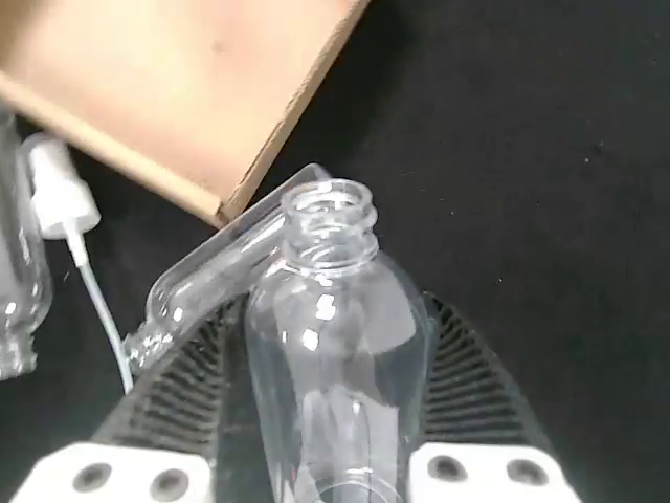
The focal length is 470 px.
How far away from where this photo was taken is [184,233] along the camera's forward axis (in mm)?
218

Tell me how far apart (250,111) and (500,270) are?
14.1cm

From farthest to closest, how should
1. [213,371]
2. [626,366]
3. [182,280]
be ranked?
1. [626,366]
2. [182,280]
3. [213,371]

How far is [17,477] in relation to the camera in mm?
201

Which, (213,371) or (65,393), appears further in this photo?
(65,393)

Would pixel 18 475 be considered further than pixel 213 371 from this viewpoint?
Yes

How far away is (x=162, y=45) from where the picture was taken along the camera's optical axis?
0.737ft

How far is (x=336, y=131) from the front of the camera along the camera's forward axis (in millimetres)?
228

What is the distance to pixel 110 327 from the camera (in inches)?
8.08

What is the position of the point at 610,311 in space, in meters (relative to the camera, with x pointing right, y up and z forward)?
(0.134, -0.032, 0.228)

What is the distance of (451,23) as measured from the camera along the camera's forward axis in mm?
239

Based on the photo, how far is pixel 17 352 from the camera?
182 millimetres

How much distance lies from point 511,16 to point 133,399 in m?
0.246

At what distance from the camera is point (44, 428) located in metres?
0.205

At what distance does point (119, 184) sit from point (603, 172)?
0.232 metres

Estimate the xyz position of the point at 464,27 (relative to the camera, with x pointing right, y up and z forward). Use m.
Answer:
(0.067, 0.109, 0.239)

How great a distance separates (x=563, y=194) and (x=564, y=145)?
25 mm

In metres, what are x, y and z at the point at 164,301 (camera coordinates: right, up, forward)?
(-0.067, -0.022, 0.193)

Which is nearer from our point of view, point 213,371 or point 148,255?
point 213,371

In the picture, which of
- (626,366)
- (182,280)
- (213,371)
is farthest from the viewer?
(626,366)

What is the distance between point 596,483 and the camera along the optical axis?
0.220 metres

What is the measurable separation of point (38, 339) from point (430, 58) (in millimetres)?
223

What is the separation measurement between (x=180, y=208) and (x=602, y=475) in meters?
0.231
